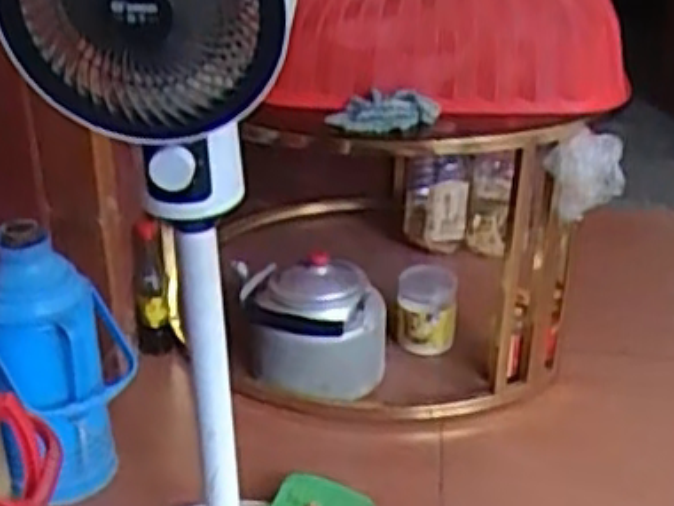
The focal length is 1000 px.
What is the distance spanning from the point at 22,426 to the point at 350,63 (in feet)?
1.850

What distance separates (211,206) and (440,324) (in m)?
0.759

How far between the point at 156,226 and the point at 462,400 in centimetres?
51.9

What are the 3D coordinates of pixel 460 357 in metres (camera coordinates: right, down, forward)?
(0.194, 0.165, 1.579)

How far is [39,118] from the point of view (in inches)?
48.88

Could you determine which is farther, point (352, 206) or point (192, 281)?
point (352, 206)

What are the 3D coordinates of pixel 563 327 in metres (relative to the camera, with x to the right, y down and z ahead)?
(0.344, 0.114, 1.524)

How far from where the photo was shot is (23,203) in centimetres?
129.9

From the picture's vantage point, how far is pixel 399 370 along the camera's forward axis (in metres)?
1.599

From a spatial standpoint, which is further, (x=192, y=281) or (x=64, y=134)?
(x=64, y=134)

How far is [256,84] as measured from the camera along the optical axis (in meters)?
0.751

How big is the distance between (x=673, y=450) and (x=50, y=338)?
85.1 centimetres

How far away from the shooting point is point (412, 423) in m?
1.438

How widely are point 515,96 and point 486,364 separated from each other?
470 millimetres

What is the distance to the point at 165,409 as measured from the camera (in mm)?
1436

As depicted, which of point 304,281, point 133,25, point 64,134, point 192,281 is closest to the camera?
point 133,25

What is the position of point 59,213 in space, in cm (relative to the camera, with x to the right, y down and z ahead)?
(-36.1, -5.1, 131.1)

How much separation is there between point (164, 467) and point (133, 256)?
0.310 m

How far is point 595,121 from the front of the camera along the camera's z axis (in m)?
1.309

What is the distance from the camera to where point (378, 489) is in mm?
1296

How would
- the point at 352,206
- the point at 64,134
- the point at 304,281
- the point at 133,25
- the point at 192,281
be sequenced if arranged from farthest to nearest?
1. the point at 352,206
2. the point at 304,281
3. the point at 64,134
4. the point at 192,281
5. the point at 133,25

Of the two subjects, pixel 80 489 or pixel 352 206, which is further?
pixel 352 206

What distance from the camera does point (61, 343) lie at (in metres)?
1.175
